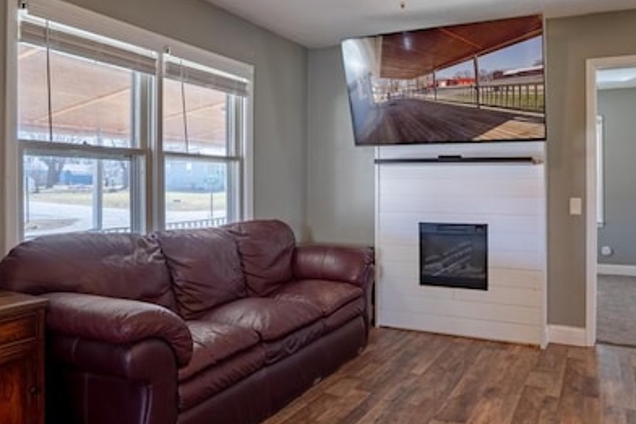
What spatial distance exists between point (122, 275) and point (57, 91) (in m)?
1.06

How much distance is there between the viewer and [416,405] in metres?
2.70

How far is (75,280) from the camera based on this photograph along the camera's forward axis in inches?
96.6

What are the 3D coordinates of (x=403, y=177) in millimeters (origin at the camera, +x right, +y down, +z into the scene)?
(766, -303, 4199)

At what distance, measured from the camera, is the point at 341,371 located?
10.7 ft

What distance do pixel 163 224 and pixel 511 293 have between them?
2.67 m

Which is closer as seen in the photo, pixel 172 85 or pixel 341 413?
pixel 341 413

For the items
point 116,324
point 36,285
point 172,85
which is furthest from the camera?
point 172,85

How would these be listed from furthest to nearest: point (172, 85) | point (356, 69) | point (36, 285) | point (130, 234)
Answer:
point (356, 69) → point (172, 85) → point (130, 234) → point (36, 285)

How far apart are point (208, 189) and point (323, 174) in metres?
1.29

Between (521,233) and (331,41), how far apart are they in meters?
2.44

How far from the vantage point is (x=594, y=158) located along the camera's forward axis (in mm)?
3512

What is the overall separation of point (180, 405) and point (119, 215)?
4.94ft

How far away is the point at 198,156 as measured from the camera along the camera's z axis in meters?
3.67

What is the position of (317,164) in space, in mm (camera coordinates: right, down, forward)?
(10, -465, 4771)

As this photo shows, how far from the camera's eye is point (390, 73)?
12.7ft

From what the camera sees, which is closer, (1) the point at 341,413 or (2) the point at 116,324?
(2) the point at 116,324

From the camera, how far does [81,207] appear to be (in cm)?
297

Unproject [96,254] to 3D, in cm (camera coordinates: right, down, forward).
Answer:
(-112, 22, 262)

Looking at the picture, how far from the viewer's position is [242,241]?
3519 mm

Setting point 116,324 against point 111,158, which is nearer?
point 116,324

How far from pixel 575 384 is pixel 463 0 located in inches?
108

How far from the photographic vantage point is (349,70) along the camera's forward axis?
4.11 meters
